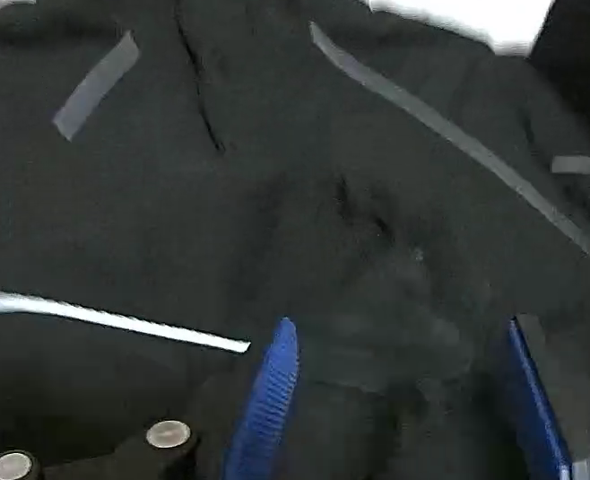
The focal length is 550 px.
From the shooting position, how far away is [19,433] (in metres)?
0.14

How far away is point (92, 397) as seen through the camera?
149mm

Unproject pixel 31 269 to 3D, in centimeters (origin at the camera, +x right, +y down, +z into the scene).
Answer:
(-8.6, 1.1, 16.5)

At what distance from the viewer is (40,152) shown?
183 mm

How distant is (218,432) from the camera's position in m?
0.08

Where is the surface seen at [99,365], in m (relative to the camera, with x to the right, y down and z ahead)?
(-0.059, 0.037, 0.155)

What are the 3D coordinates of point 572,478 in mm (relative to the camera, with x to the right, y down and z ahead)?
(36, 34, 64)

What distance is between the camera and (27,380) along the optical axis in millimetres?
146

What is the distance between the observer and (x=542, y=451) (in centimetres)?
7.3

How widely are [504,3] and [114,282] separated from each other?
0.36m

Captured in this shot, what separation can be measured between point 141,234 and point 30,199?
42 millimetres

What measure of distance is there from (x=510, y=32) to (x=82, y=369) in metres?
0.35

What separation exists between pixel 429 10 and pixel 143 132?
0.24m

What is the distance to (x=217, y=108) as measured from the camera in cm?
21.1

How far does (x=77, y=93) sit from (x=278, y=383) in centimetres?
14.9

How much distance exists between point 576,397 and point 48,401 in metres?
0.14

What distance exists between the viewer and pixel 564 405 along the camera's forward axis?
0.249 feet

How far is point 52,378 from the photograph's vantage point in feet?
0.49
